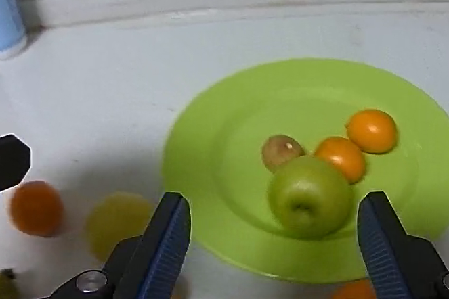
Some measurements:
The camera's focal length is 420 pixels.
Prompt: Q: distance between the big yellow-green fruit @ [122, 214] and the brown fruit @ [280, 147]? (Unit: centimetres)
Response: approximately 11.5 centimeters

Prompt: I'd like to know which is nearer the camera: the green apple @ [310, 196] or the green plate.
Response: the green apple

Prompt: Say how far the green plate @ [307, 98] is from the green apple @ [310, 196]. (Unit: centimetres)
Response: approximately 14.3 centimeters

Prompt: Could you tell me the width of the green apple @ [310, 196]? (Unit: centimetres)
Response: approximately 4.6 centimeters

